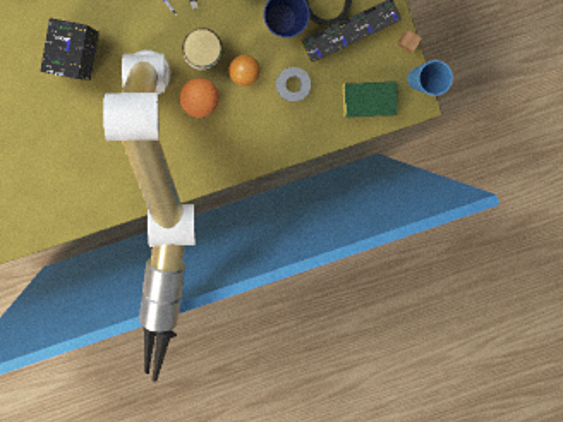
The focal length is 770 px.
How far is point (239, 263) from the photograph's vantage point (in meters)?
1.571

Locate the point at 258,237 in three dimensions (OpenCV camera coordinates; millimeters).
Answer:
(-53, 60, 1749)

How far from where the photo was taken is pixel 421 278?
2445 millimetres

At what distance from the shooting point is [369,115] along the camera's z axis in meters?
1.522

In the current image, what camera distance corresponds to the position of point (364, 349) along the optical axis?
2460 mm

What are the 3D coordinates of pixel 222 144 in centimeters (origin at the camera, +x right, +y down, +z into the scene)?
(-11.8, -13.2, 152.8)

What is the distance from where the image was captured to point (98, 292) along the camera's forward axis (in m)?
1.721

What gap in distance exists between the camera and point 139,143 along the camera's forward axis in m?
1.102

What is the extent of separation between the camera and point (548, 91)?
2397mm

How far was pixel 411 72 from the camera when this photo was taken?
4.998 feet

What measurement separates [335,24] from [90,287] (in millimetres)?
839

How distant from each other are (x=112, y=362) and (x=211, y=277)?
38.81 inches

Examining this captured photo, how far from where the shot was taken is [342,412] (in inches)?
97.79

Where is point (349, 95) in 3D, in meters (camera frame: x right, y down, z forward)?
(0.133, -0.227, 1.511)
